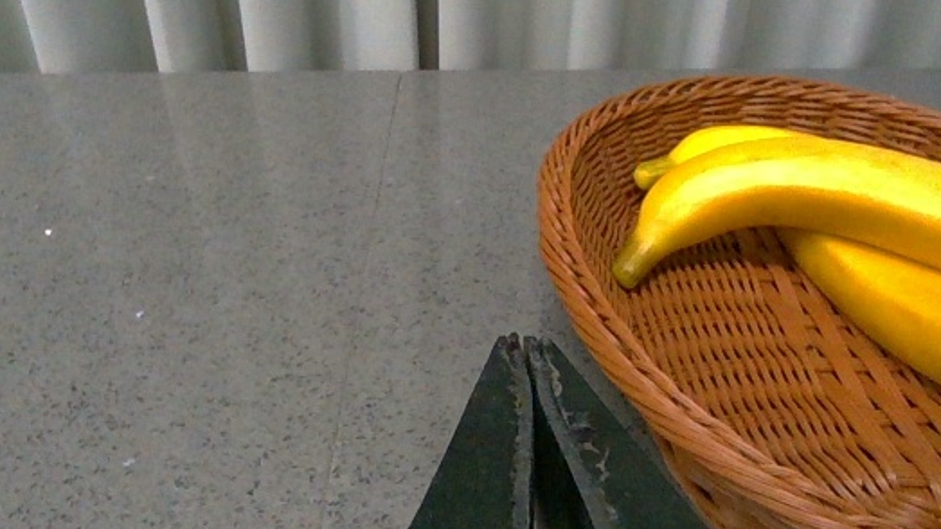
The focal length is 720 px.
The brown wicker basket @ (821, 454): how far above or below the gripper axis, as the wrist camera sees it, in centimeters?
Down 14.6 cm.
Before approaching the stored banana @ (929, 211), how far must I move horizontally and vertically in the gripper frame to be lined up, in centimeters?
Right 19.1 cm, then down 8.2 cm.
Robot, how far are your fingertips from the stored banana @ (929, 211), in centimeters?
About 27.0 cm.
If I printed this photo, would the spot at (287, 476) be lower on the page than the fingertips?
Yes.
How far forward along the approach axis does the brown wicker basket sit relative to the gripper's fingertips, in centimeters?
About 10.4 cm.
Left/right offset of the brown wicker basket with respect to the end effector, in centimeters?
Right 13.3 cm.
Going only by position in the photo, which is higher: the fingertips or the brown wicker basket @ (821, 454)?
The fingertips.
